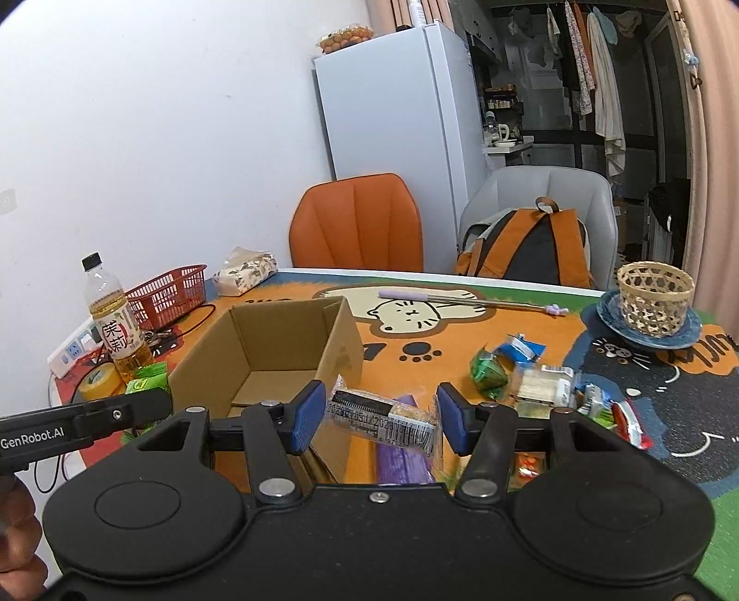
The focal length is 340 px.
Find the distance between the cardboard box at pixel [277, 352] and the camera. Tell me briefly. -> Roughly 42.3 centimeters from the viewpoint.
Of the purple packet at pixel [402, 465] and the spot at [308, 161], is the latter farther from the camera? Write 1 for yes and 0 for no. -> 1
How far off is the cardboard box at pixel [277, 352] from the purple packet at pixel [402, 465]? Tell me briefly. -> Just about 23.5 centimeters.
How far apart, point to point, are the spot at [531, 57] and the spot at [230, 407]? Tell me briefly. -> About 359.2 centimeters apart.
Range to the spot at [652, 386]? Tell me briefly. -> Around 28.8 centimeters.
